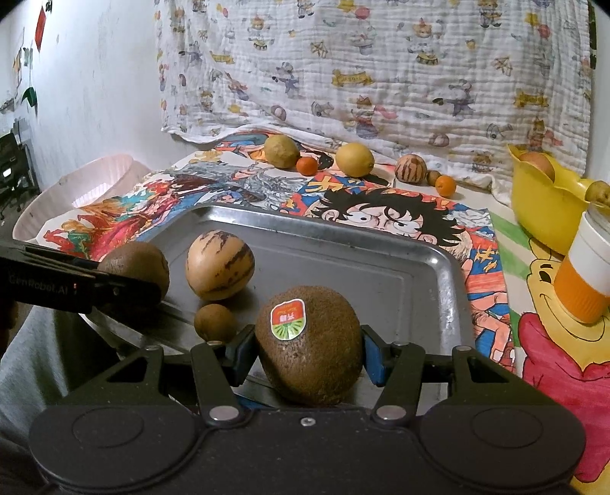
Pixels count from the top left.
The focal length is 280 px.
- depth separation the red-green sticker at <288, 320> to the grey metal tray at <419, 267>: 14.1 cm
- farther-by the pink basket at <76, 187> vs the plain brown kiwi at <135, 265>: 70.5 cm
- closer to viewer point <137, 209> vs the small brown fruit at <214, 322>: The small brown fruit at <214, 322>
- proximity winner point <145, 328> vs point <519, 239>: Point <145, 328>
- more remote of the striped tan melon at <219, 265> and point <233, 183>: Point <233, 183>
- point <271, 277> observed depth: 24.5 cm
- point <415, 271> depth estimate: 25.6 cm
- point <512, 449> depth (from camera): 3.6 cm
